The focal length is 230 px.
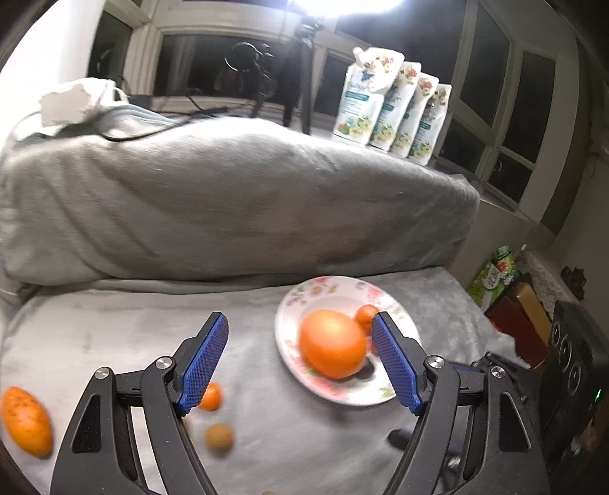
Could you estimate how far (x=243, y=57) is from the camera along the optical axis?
26.91 inches

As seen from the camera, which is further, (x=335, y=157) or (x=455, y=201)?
(x=455, y=201)

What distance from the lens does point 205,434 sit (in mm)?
142

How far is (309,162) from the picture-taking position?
0.229 metres

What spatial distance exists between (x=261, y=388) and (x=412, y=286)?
31.2 centimetres

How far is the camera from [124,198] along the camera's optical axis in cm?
17.8

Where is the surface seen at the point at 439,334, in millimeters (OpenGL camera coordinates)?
(218, -128, -304)

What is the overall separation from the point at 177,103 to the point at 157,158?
80.6cm

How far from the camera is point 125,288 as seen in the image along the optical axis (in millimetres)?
240

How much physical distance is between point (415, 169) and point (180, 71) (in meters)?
0.957

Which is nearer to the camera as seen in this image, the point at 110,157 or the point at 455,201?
the point at 110,157

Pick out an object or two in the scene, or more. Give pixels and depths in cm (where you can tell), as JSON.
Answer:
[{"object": "floral plate", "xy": [335, 392], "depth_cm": 19.1}, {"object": "small tangerine", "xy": [366, 315], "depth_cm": 27.0}, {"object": "tripod", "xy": [301, 76], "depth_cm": 26.6}, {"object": "grey cushion", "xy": [228, 198], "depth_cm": 21.6}, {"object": "orange oval fruit", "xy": [27, 421]}, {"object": "black speaker", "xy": [575, 361]}]

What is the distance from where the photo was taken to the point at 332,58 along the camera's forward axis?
2.387 ft

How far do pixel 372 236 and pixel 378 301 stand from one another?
0.304 ft

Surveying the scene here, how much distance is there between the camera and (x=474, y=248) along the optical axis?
0.525 m

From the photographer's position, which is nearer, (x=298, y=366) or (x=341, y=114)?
(x=298, y=366)

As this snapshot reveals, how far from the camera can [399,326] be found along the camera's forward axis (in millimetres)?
277

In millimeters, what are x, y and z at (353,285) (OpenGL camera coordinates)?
(74, -44, -317)
